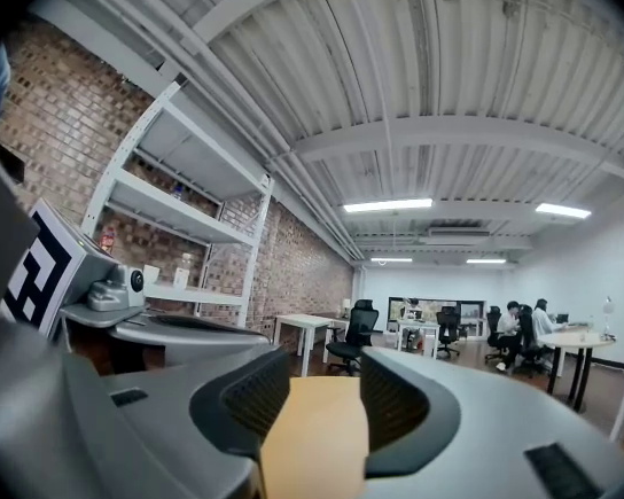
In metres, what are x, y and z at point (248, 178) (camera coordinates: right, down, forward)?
(-0.427, -0.476, 1.094)

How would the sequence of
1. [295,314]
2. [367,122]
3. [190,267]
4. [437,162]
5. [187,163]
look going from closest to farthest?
[187,163]
[190,267]
[367,122]
[437,162]
[295,314]

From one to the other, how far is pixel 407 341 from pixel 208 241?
415.9cm

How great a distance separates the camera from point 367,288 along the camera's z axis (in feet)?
14.658

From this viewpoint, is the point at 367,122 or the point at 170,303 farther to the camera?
the point at 367,122

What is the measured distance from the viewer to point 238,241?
1.105 m

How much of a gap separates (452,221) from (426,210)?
948mm

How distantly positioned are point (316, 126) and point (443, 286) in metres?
4.422

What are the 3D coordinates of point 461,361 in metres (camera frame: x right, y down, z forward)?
(2.571, 1.936, 2.026)

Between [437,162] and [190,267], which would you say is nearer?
[190,267]

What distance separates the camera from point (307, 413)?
0.397 meters

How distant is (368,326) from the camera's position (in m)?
2.130

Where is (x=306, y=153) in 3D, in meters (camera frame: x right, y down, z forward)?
(-0.067, -1.055, 1.774)

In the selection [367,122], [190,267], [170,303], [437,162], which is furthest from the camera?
[437,162]

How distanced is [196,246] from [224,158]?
795 mm

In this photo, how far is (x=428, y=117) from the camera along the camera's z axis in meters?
1.240

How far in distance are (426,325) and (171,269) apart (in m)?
3.540

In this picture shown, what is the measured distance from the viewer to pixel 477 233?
257.5 cm

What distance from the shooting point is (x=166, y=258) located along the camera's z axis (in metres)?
1.111

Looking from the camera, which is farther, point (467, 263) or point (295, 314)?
point (467, 263)

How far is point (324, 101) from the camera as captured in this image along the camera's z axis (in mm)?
1386

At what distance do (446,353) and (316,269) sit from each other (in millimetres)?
3157

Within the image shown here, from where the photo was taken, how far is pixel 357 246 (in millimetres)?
4312
